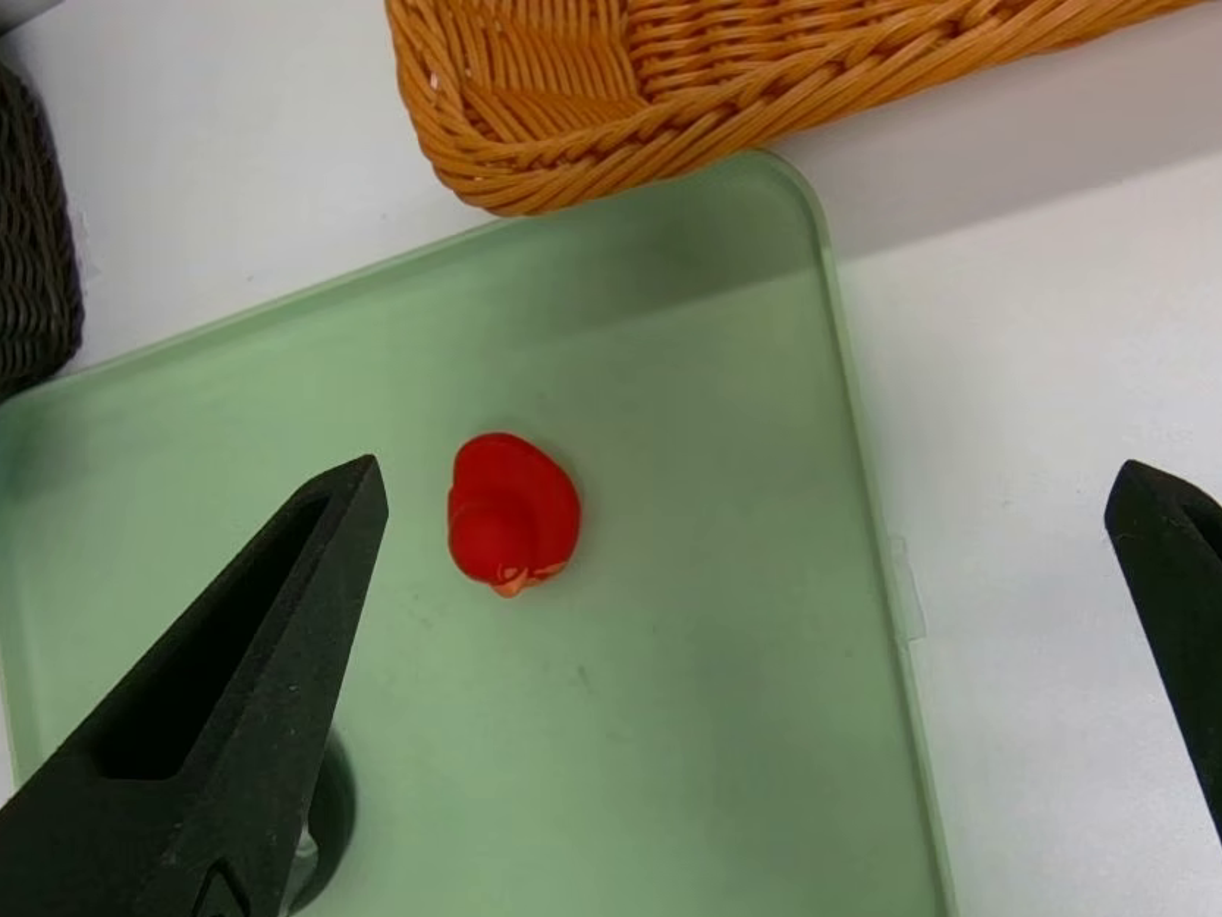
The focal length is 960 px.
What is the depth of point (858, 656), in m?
0.290
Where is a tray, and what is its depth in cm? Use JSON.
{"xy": [643, 860], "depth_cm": 31.6}
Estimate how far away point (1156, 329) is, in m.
0.262
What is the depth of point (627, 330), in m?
0.318
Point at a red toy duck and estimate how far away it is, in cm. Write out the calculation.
Position in the image: (512, 489)
Edge pixels: (514, 436), (514, 596)
Size in pixels = 596 - 436 = 160 px
Actual size ≈ 5.2 cm
Distance = focal length · actual size / size in pixels = 960 · 5.2 / 160 = 31.2 cm
